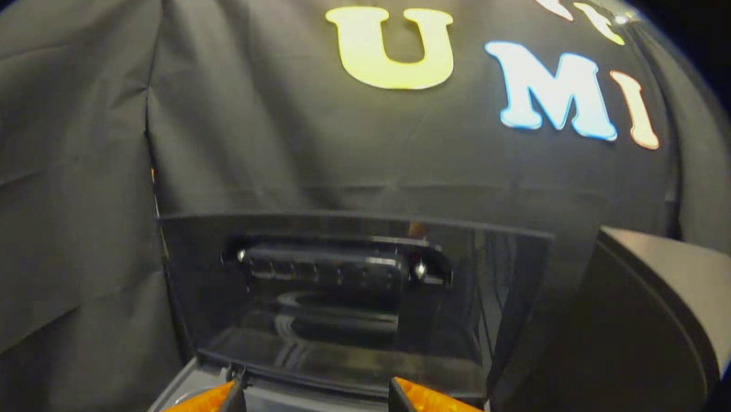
viewer distance to the dark handle bar located at x=336, y=263 = 231 mm
depth excess of pixel x=507, y=129 over pixel x=195, y=373 = 431 mm
camera depth of the washing machine lid located at x=359, y=305 = 252 mm
depth of pixel x=489, y=255 = 221 mm
pixel x=289, y=232 distance from lens = 244 mm
pixel x=480, y=116 depth value = 700 mm
